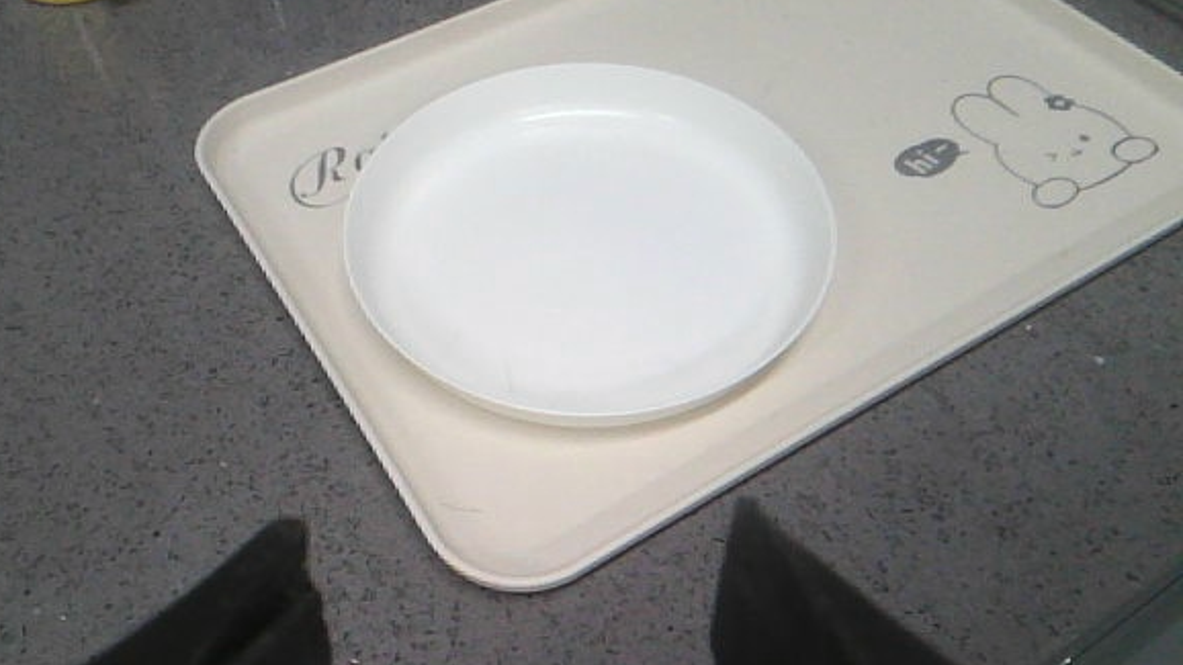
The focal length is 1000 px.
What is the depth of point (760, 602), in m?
0.106
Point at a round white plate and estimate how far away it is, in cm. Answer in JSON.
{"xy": [590, 242], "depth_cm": 39.1}
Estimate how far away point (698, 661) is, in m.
0.291
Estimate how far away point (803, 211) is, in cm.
38.8
